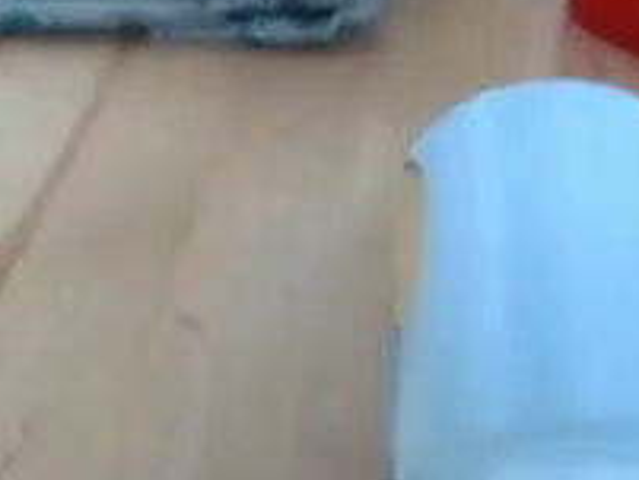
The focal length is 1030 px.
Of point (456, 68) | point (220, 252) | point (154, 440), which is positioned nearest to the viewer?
point (154, 440)

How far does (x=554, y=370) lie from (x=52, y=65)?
358 mm

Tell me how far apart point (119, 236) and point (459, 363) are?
0.252 m

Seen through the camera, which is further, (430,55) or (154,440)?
(430,55)

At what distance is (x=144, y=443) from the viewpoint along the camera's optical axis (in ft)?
0.876

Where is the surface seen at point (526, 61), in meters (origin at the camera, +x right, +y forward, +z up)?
(0.088, 0.443, 0.075)

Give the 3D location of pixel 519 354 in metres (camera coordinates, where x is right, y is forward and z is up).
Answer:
(0.018, 0.093, -0.010)

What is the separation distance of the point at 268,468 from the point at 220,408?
2.4 centimetres

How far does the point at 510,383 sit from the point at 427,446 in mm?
10

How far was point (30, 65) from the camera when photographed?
0.419 meters

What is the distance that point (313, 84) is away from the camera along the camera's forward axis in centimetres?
41.8

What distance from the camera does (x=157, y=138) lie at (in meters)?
0.381

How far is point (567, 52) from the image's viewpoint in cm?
45.1

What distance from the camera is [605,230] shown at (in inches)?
3.92

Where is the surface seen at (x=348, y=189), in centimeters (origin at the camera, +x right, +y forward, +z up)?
(1.1, 36.1, 1.7)

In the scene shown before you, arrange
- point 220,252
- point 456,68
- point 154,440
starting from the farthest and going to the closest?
point 456,68 → point 220,252 → point 154,440

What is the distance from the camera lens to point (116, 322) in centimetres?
30.3

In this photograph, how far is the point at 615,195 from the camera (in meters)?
0.103

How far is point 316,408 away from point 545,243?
0.606 ft

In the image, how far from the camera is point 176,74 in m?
0.418

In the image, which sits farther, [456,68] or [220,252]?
[456,68]

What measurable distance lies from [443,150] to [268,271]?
0.696 feet
